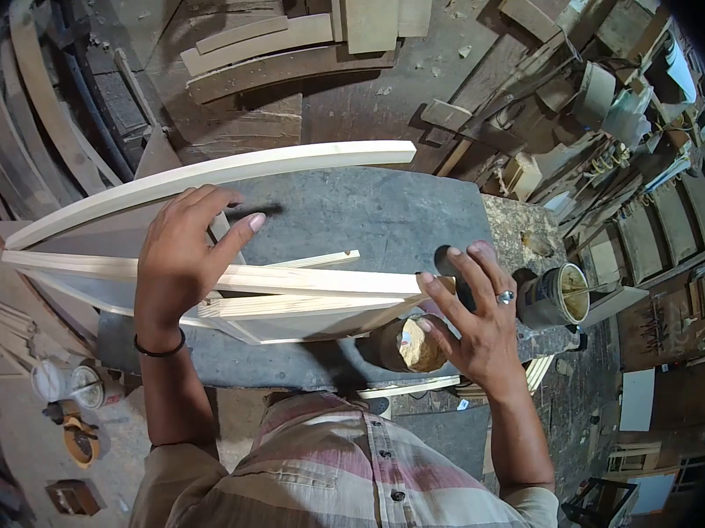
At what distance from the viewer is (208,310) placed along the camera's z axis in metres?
0.239

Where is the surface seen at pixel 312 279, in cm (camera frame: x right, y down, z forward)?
(-3.6, 1.4, 24.5)

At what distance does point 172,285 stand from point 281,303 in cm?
10.7

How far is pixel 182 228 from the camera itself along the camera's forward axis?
0.604ft

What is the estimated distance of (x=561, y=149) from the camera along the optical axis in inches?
37.66

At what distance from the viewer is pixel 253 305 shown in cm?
25.0

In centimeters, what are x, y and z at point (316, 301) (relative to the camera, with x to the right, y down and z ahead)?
(-3.5, 3.6, 26.2)

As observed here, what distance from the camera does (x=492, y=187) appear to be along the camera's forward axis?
112.2cm

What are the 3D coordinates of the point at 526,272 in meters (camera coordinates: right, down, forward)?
(0.585, 0.027, 0.790)

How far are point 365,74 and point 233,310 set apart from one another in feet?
2.419

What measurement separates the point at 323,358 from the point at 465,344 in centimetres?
82.1

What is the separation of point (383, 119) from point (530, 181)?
2.236 ft

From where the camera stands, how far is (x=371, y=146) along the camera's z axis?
1.053 ft

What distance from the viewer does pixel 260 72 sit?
1.736ft

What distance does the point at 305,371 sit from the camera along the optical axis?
56.9 cm

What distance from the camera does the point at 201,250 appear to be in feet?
0.646

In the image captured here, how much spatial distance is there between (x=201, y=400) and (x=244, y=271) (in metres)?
0.169

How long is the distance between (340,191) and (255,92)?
0.412 m
